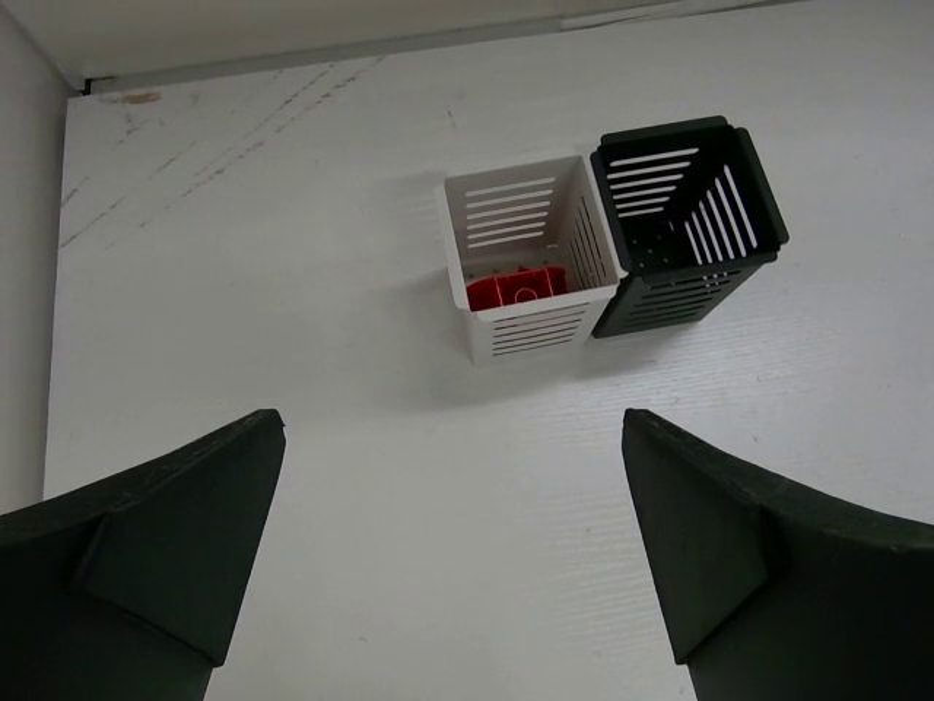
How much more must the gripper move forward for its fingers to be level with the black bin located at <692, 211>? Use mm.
The black bin located at <692, 211> is 219 mm ahead.
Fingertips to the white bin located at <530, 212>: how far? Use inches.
The fingertips are 8.9 in from the white bin located at <530, 212>.
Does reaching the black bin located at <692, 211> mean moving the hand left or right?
Right!
